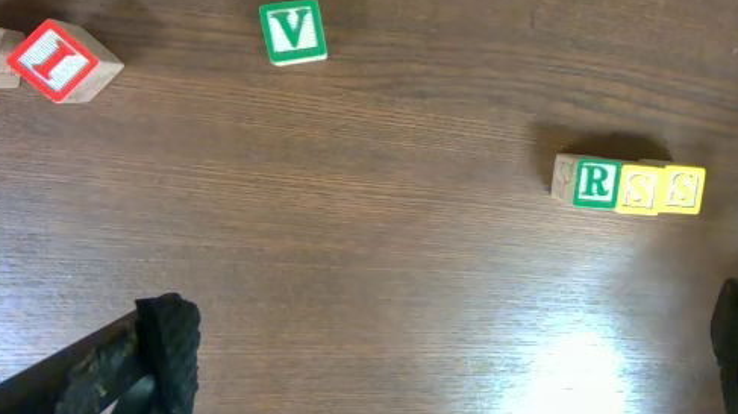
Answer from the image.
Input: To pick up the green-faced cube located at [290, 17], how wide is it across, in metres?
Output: 0.030 metres.
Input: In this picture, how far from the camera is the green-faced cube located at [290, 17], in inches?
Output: 10.1 inches.
